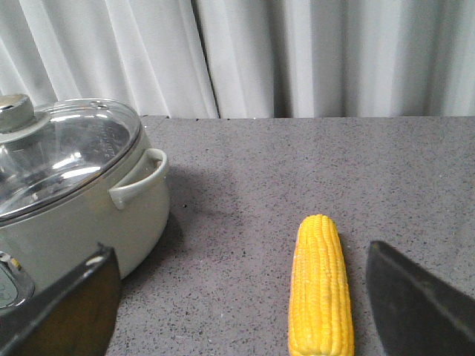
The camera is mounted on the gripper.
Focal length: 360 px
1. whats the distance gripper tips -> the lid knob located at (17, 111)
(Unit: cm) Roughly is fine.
Distance is 33 cm.
